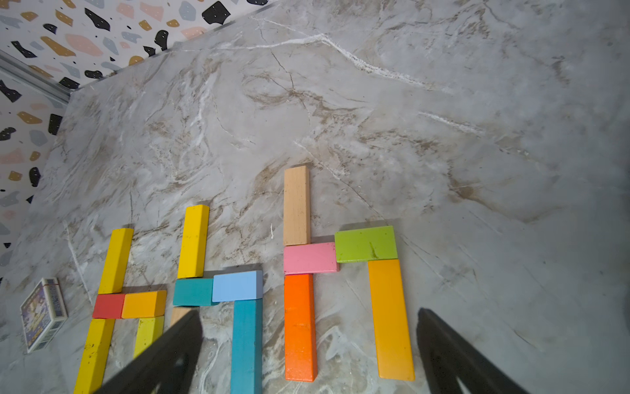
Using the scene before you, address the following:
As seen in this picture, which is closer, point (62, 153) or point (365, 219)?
point (365, 219)

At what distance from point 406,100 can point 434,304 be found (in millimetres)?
212

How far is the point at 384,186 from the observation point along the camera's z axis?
9.78 inches

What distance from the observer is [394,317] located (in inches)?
7.84

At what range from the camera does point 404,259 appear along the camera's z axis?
22.2 centimetres

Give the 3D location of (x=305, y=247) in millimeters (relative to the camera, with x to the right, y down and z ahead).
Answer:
(-5, 52, 243)

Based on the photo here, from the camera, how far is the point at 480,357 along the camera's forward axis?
0.224 ft

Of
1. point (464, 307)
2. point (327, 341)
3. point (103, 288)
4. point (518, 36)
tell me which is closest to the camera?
point (464, 307)

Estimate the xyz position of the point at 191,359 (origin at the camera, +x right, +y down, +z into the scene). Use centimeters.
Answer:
(-4.7, 6.0, 8.7)

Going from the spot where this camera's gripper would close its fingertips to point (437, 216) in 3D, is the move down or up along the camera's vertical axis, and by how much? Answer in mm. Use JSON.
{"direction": "up", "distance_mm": 31}

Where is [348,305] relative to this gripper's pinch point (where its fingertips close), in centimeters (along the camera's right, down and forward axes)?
(3.9, 5.4, 13.2)

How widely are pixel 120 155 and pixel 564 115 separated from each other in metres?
0.655

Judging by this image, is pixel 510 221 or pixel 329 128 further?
pixel 329 128

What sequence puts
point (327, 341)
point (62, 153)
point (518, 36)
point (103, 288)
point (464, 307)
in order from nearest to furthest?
1. point (464, 307)
2. point (327, 341)
3. point (518, 36)
4. point (103, 288)
5. point (62, 153)

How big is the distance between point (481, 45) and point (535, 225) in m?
0.199

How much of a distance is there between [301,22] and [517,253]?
0.415 metres

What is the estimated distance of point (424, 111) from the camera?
0.258 meters

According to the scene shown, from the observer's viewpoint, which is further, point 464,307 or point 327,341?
point 327,341

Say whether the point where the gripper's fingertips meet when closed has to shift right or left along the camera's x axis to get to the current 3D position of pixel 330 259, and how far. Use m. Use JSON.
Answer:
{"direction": "right", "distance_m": 0.020}

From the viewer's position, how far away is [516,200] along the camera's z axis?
20.4 cm

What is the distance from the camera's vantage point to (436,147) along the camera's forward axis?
0.241 meters

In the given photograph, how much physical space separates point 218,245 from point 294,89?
0.779 ft

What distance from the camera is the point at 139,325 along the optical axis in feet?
0.940

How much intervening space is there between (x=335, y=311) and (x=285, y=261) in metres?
0.072

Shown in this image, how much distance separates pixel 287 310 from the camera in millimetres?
230

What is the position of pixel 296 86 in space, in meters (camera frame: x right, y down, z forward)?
(-0.021, -0.153, 0.334)

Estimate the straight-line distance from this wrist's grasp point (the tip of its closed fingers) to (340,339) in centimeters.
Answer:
15.3
